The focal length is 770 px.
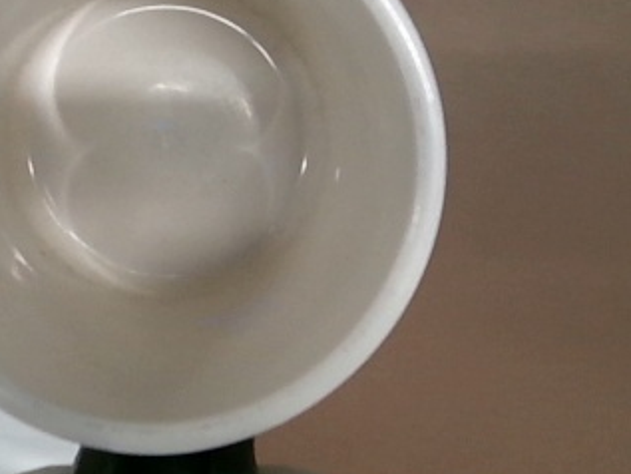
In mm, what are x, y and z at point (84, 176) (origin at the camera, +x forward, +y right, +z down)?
(197, -61, -16)

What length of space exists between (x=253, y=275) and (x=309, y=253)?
0.023m

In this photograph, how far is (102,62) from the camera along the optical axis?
19.6 centimetres

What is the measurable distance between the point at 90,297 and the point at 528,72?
0.818ft

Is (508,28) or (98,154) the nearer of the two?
(98,154)

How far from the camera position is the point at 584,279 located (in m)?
0.378

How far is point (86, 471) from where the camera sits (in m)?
0.129

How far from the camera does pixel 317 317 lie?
148 millimetres

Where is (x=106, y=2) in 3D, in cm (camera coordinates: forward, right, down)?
(19.2, -5.5, -6.1)

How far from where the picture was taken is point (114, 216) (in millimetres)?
200

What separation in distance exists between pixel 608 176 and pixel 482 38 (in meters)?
0.086

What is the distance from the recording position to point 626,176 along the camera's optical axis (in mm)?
370

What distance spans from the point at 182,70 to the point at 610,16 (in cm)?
23.6

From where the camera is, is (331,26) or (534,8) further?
(534,8)

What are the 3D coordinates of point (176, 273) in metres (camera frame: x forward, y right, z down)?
(0.201, -0.037, 0.009)

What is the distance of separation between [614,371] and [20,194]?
0.996 ft

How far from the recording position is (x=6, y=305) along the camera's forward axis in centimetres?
14.4

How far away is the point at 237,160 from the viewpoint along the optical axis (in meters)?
0.203

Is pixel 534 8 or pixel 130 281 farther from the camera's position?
pixel 534 8

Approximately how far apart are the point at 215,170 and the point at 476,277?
20.0cm

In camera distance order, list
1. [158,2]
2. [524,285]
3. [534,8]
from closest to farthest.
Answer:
[158,2]
[534,8]
[524,285]

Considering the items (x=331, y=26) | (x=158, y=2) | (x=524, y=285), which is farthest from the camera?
(x=524, y=285)

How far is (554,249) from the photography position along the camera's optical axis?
0.373 m
